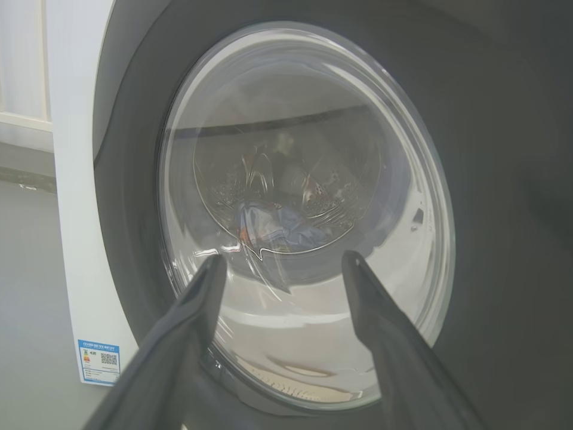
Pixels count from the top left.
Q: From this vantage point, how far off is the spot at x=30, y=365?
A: 54.2 centimeters
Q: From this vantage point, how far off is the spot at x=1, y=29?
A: 84.0 centimeters
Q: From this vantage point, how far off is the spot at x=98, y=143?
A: 31.1 centimeters
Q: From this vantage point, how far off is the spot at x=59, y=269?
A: 77.7 centimeters
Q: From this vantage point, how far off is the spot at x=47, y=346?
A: 58.4 centimeters
